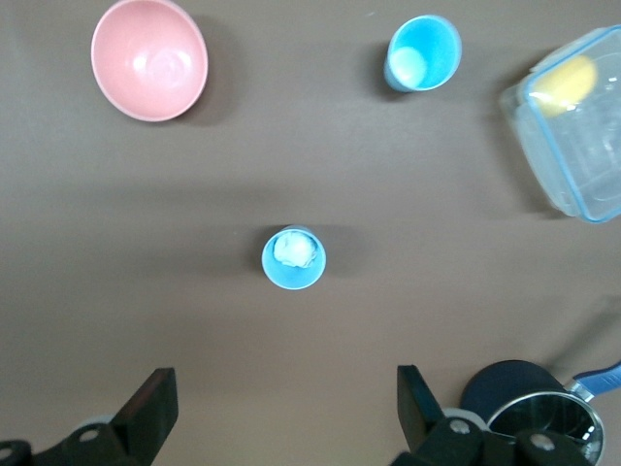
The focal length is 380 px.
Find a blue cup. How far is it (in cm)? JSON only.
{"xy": [289, 277], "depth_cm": 51.1}
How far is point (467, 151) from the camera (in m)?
0.51
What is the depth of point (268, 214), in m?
0.53
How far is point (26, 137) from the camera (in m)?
0.50
